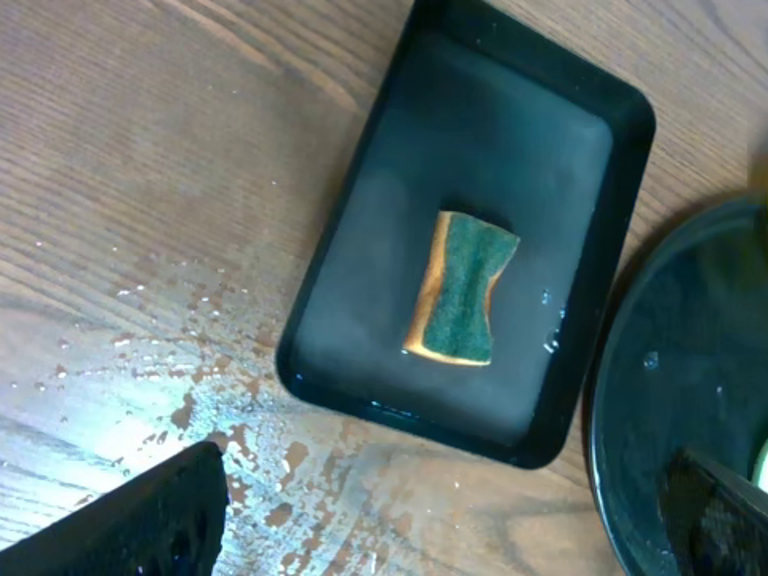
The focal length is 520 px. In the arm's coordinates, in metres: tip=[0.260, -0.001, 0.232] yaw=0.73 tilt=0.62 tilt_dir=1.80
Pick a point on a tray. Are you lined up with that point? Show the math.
Tray: pixel (509, 133)
Spot straight below the gripper: (316, 373)
Gap right in the picture ≈ 0.130 m
Gap up in the picture ≈ 0.167 m
Picture right, in the arm's axes = (cos(yaw), sin(yaw)) = (cos(0.73), sin(0.73)) = (0.745, 0.667)
Picture up, in the arm's axes = (-sin(yaw), cos(yaw)) = (-0.667, 0.745)
Move = gap right × picture right + gap up × picture up = 0.130 × (0.745, 0.667) + 0.167 × (-0.667, 0.745) = (-0.015, 0.211) m
New position = tip + move = (0.260, -0.001) + (-0.015, 0.211) = (0.245, 0.210) m
Length of the move = √((-0.015)² + 0.211²) = 0.212 m
Lined up (within 0.02 m)? 0.212 ≥ 0.02, so no
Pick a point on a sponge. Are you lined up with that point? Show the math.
Sponge: pixel (448, 338)
Spot straight below the gripper: (316, 373)
Gap right in the picture ≈ 0.076 m
Gap up in the picture ≈ 0.022 m
Picture right, in the arm's axes = (cos(yaw), sin(yaw)) = (cos(0.73), sin(0.73)) = (0.745, 0.667)
Picture up, in the arm's axes = (-sin(yaw), cos(yaw)) = (-0.667, 0.745)
Move = gap right × picture right + gap up × picture up = 0.076 × (0.745, 0.667) + 0.022 × (-0.667, 0.745) = (0.042, 0.067) m
New position = tip + move = (0.260, -0.001) + (0.042, 0.067) = (0.302, 0.066) m
Length of the move = √(0.042² + 0.067²) = 0.079 m
Lined up (within 0.02 m)? 0.079 ≥ 0.02, so no
